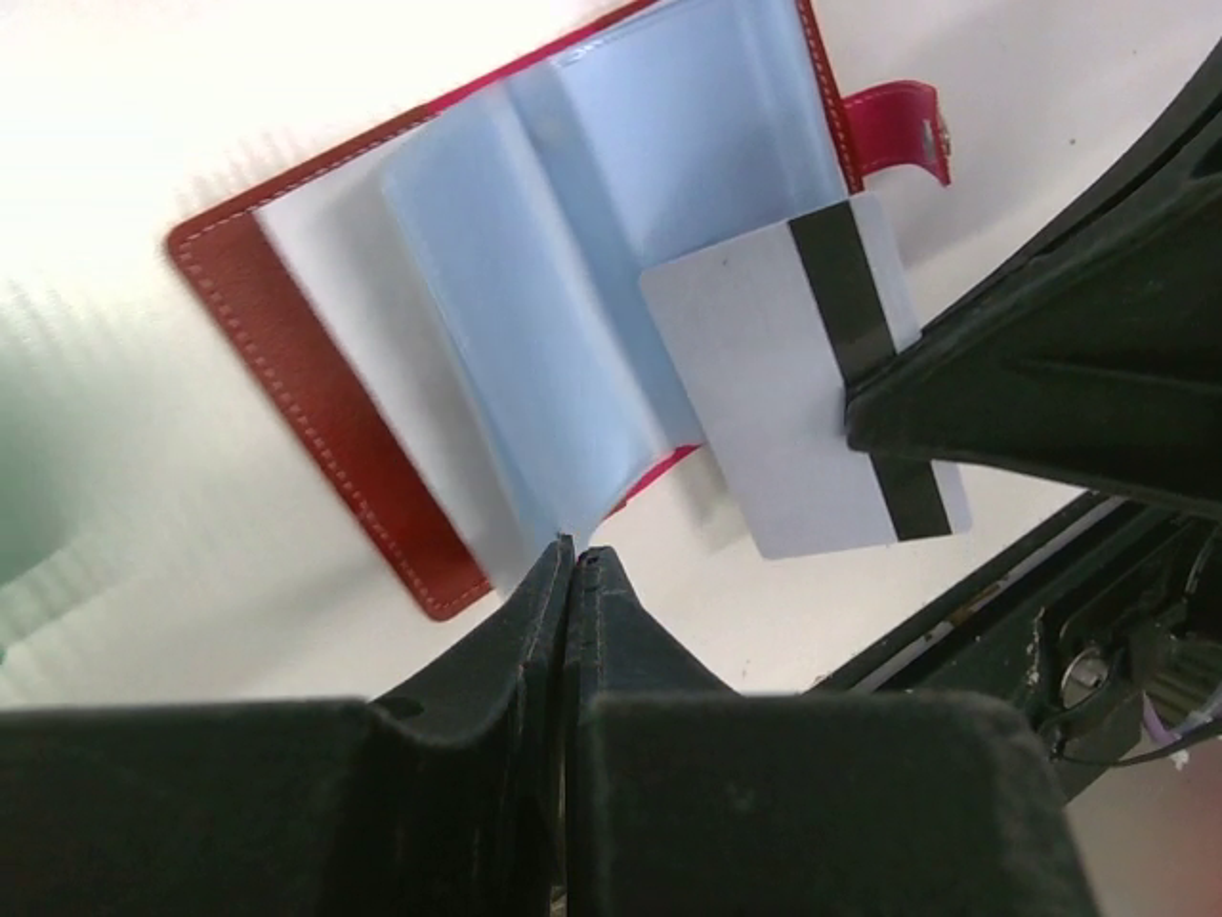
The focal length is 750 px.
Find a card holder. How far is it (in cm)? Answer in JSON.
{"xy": [426, 291], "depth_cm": 16.4}
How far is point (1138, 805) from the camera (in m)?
0.39
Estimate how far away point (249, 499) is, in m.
0.16
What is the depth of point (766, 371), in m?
0.17
